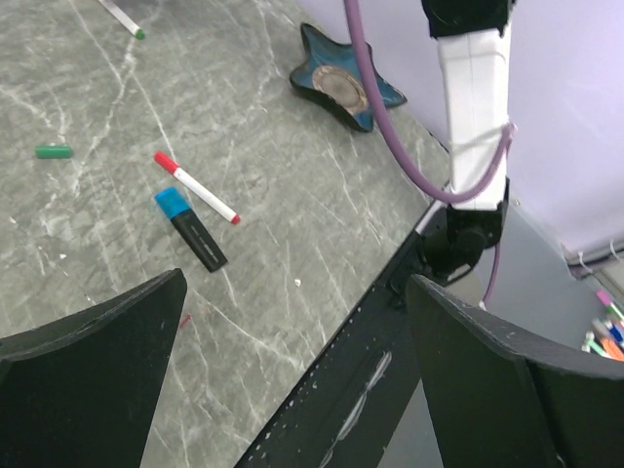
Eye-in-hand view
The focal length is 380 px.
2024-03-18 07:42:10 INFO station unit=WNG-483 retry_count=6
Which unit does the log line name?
WNG-483
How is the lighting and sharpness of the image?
The light is fairly even and the picture is a little soft.
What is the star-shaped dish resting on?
The grey marbled surface
What's the distance from my viewpoint to the spot at [43, 112]?
41.3 centimeters.
For the log: distance between the spot at [33, 307] and the red-tipped white pen at [194, 187]?
19.7 centimeters.
how far the spot at [42, 257] from the spot at [92, 219]
5.7 centimeters.
depth from camera for the spot at [187, 71]
52.5 centimeters.
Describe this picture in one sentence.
Two dark gripper fingers reach over a grey marbled surface with scattered markers and a star-shaped dish, while a white and black arm-like piece with a purple cable stands at the right.
